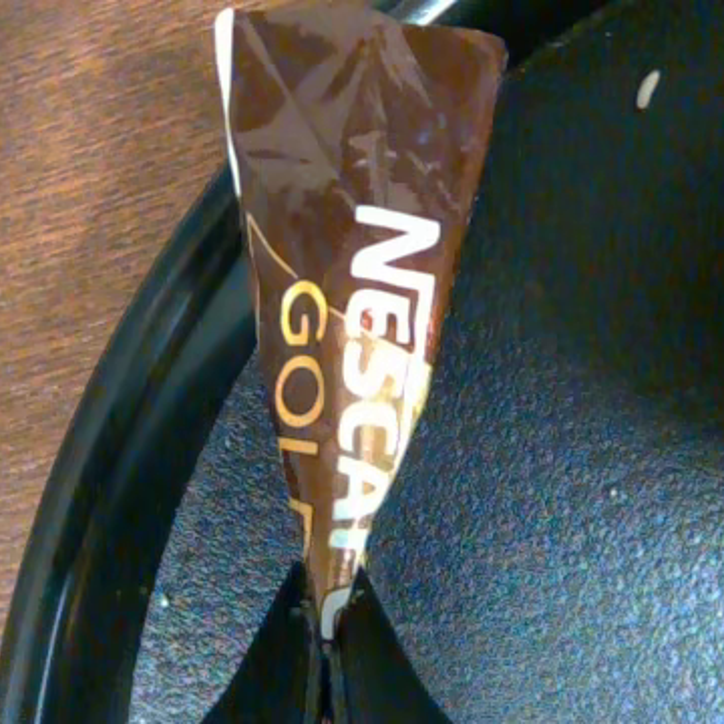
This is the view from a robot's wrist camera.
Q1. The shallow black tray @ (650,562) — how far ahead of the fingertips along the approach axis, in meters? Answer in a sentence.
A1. Only counting the approach direction, the shallow black tray @ (650,562) is forward of the fingertip plane by 0.013 meters.

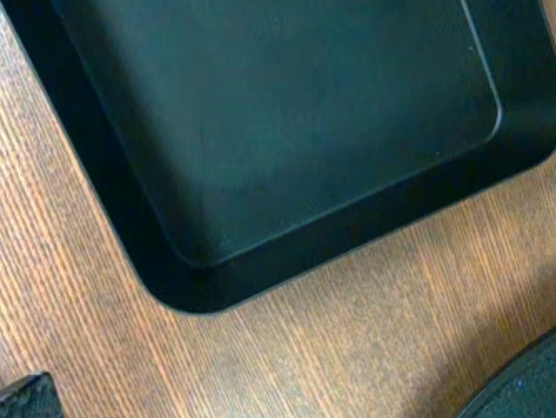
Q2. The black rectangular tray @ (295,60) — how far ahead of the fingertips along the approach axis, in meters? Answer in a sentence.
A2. Only counting the approach direction, the black rectangular tray @ (295,60) is forward of the fingertip plane by 0.174 meters.

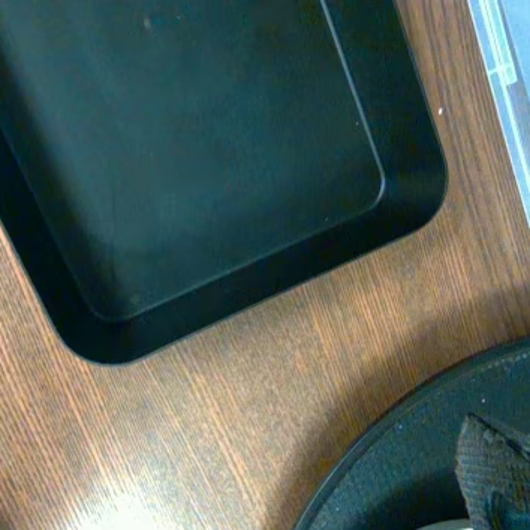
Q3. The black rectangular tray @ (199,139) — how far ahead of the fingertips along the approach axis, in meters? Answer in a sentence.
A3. Only counting the approach direction, the black rectangular tray @ (199,139) is forward of the fingertip plane by 0.172 meters.

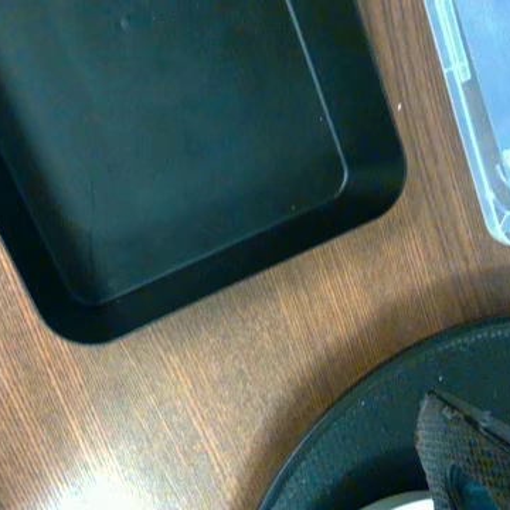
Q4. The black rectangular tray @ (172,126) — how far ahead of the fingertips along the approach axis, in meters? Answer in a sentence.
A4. Only counting the approach direction, the black rectangular tray @ (172,126) is forward of the fingertip plane by 0.175 meters.

